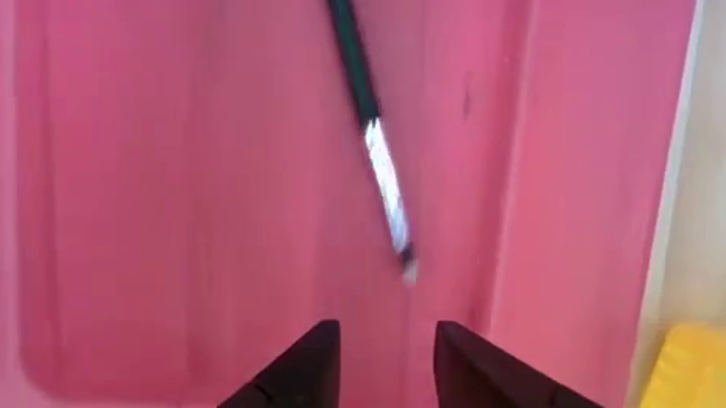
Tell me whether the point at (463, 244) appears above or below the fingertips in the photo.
above
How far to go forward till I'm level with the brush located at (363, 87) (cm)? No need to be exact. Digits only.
8
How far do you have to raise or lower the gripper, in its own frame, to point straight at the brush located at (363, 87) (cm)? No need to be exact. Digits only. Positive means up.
5
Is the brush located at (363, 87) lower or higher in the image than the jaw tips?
higher
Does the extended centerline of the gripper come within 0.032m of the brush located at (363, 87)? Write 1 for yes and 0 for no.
0
